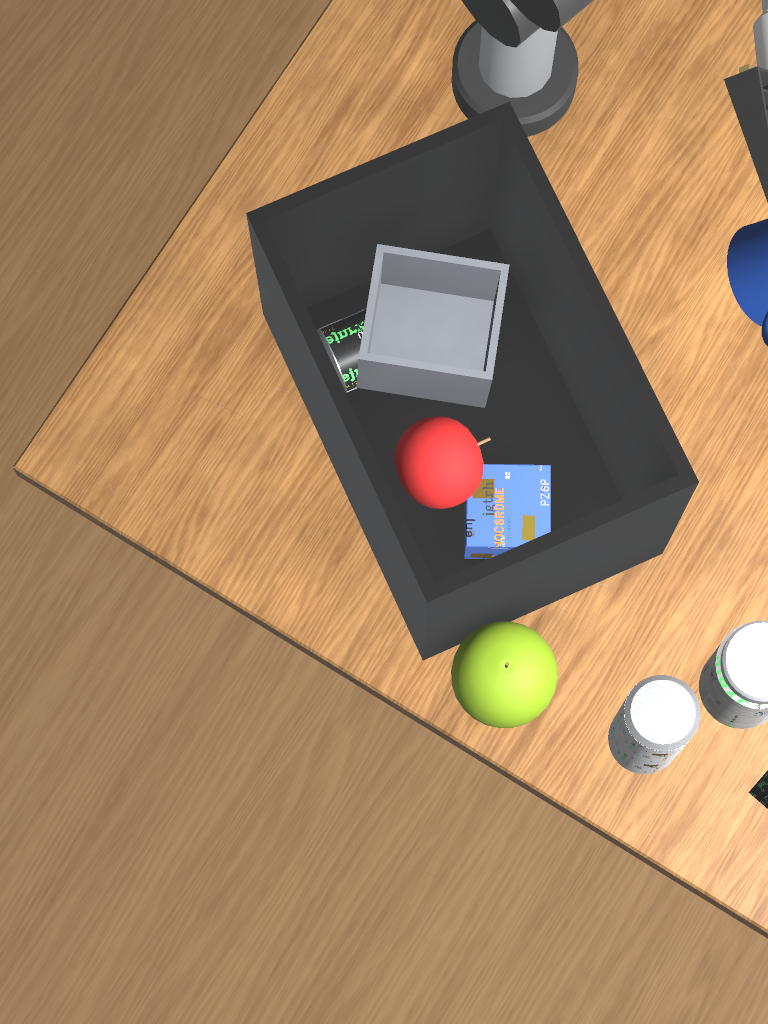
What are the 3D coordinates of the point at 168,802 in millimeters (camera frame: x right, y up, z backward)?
(-242, -326, -2655)

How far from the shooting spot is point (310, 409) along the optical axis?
179.6cm

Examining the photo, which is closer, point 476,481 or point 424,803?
point 476,481

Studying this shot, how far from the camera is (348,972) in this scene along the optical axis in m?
2.610

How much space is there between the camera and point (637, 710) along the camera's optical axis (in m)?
1.634

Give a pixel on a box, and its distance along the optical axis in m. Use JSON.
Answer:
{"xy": [507, 509], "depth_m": 1.758}

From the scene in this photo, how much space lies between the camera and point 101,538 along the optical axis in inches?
107.34

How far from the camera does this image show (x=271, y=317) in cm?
178.4

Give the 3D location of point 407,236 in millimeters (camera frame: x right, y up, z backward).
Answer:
(18, 208, -1788)

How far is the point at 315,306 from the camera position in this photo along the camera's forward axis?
1842mm

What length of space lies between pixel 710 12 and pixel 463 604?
0.577 meters

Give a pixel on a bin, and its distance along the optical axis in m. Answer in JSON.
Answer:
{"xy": [432, 326], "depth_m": 1.779}

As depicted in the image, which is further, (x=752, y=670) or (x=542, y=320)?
(x=542, y=320)

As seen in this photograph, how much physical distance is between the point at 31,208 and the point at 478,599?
4.422 ft

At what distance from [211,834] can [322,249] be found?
1.077 m

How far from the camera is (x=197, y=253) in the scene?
185.5cm

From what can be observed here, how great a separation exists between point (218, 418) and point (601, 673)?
13.86 inches

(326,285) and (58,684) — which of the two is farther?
(58,684)

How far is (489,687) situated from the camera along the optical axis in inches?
67.11
